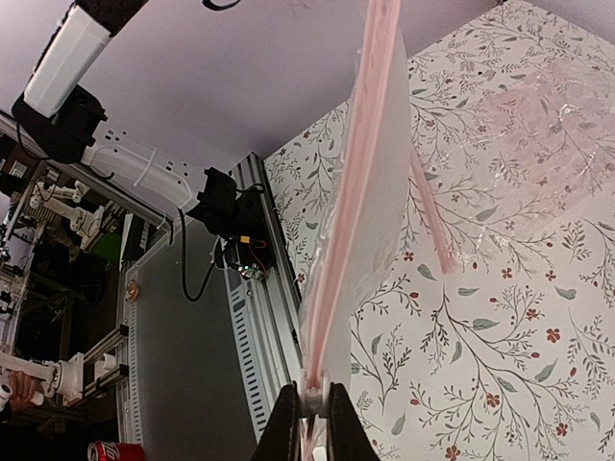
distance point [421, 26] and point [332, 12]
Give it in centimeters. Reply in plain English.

About 20.9 cm apart.

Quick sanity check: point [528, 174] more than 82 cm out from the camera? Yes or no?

No.

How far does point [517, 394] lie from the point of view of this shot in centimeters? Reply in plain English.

Estimated at 26.9 cm.

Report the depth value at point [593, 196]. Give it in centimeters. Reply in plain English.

Somewhere near 29.9 cm.

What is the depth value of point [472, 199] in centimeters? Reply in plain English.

Around 40.0 cm.

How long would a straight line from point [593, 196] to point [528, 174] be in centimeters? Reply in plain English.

It comes to 9.6 cm.

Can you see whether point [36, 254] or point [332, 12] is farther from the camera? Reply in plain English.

Point [36, 254], I'd say.

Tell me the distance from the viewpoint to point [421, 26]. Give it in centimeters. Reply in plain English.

59.9 cm or so.

